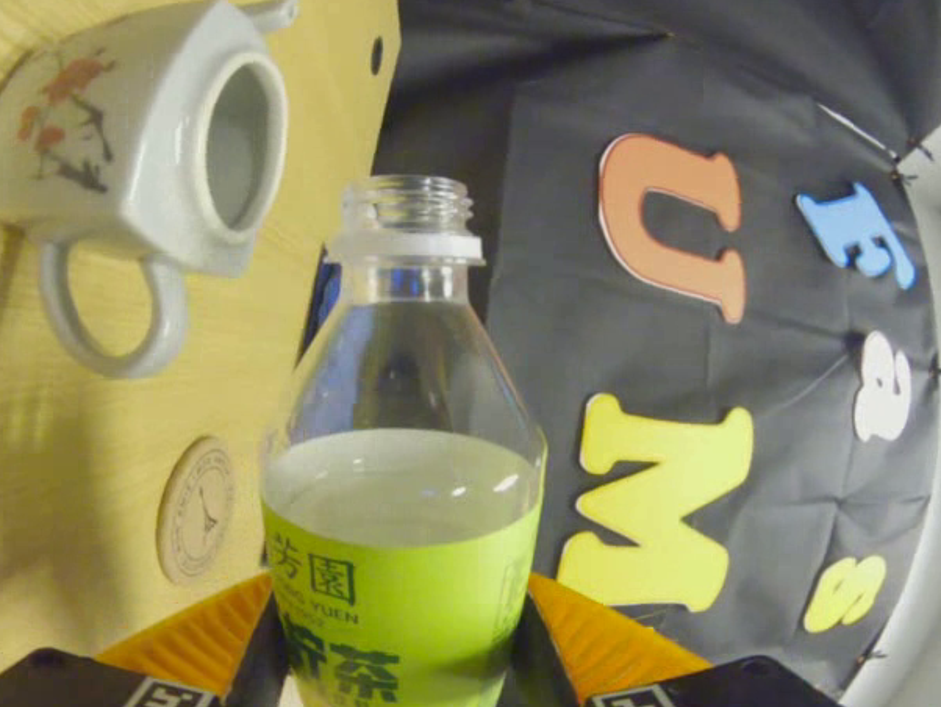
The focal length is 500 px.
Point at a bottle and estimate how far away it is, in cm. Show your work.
Position in the image: (407, 440)
Edges: (263, 466), (540, 494)
Span in the image = √((540 - 263)² + (494 - 466)²) = 278 px
True span ≈ 5.9 cm
Distance = focal length × true span / span in the image = 500 × 5.9 / 278 = 10.6 cm
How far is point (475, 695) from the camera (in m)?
0.102
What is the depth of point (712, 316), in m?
0.695
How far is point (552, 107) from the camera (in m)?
0.733
